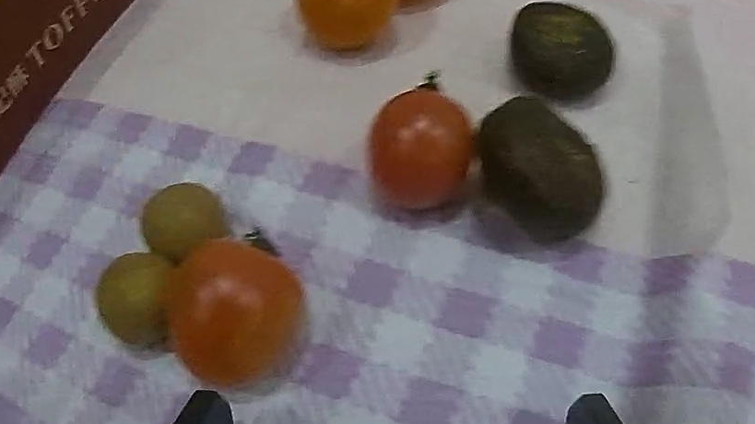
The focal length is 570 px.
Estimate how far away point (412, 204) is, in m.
0.148
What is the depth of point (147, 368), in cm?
13.6
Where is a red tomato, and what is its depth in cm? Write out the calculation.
Location: (422, 131)
Edge pixels: (393, 99), (448, 202)
Size in pixels = sqrt((448 - 393)^2 + (202 - 99)^2) = 117 px
Physical size: about 3.0 cm
Distance = focal length * physical size / size in pixels = 570 * 3.0 / 117 = 14.6 cm
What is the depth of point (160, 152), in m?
0.172
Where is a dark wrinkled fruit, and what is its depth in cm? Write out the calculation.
Location: (540, 169)
Edge pixels: (484, 120), (594, 219)
Size in pixels = sqrt((594 - 484)^2 + (219 - 120)^2) = 148 px
Physical size: about 3.8 cm
Distance = focal length * physical size / size in pixels = 570 * 3.8 / 148 = 14.6 cm
